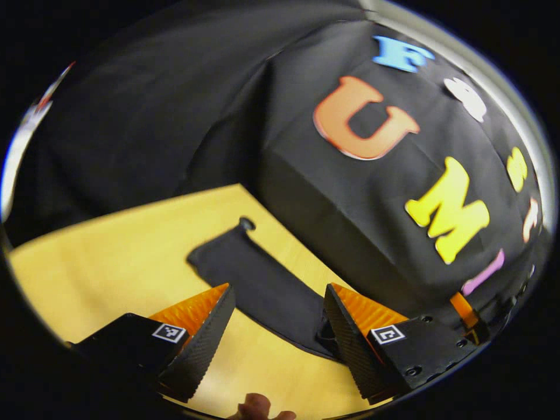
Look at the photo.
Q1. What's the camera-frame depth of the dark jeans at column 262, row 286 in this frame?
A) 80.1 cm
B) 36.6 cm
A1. B

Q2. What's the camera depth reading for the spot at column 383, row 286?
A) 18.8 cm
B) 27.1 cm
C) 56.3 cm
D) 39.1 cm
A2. C

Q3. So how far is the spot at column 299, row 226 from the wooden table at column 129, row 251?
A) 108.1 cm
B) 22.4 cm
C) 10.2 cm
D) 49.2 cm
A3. D

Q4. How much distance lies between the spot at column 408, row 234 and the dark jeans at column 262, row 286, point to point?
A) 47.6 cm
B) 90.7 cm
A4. A

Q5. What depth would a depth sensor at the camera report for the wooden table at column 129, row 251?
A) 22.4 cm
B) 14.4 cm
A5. A

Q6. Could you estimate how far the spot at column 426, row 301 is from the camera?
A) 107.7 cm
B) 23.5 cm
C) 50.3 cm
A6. C

